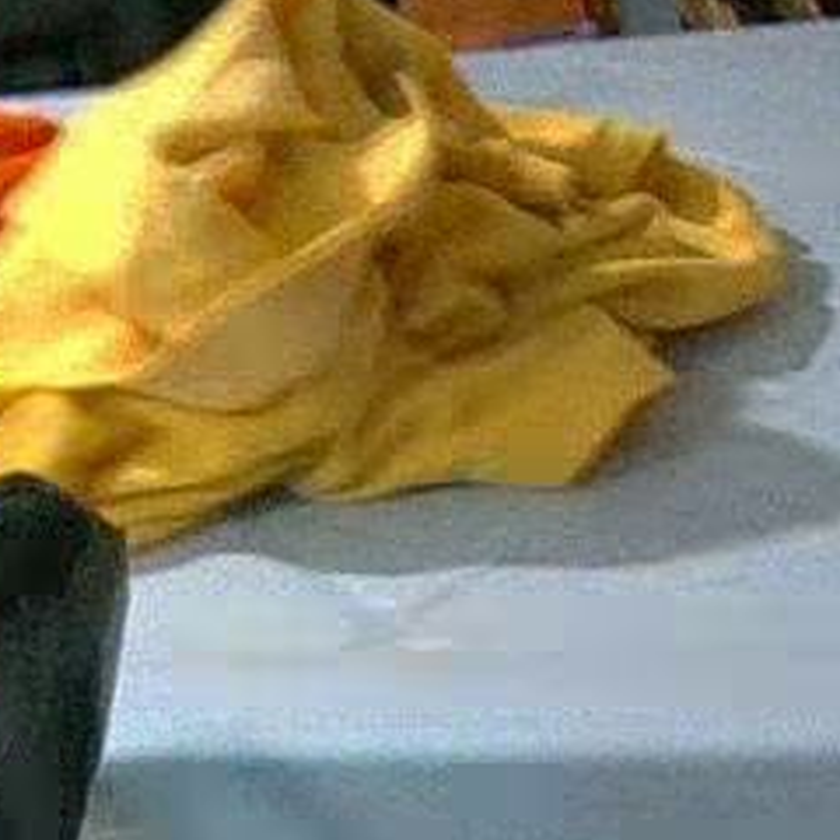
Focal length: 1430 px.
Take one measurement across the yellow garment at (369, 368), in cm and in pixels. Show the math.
Real span ≈ 16.5 cm
Endpoints: (46, 162), (551, 485)
Span in the image = sqrt((551 - 46)^2 + (485 - 162)^2) = 599 px
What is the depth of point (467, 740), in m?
0.291
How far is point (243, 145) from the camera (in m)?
0.350
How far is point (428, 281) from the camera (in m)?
0.375
